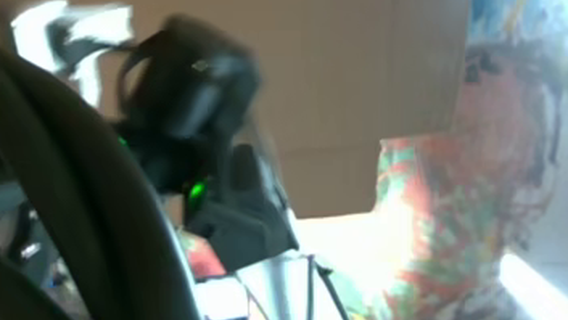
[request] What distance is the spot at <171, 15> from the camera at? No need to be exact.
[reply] 87 cm.
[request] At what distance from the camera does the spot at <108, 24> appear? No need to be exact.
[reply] 26 cm.
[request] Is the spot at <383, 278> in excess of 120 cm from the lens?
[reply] Yes.
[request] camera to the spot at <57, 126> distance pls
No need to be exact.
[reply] 7 cm.
